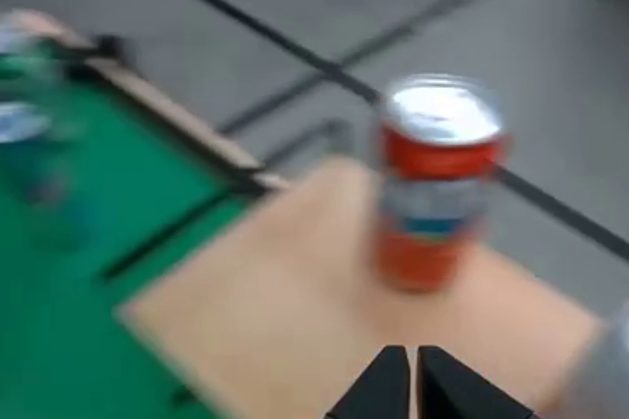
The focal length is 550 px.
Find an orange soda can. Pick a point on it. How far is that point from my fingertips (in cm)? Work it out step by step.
Where the fingertips would meet: pixel (423, 373), depth ~ 10.9 cm
Orange soda can: pixel (443, 123), depth ~ 26.0 cm
Forward = object depth - fingertip depth = 26.0 - 10.9 = 15.1 cm
Right of the fingertips ~ 2.4 cm
Down from the fingertips ~ -9.3 cm
Total distance = sqrt(forward**2 + right**2 + down**2) = sqrt(15.1**2 + 2.4**2 + (-9.3)**2) = 17.9 cm
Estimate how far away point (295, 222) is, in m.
0.377
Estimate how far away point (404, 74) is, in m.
2.097
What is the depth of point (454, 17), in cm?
235.1
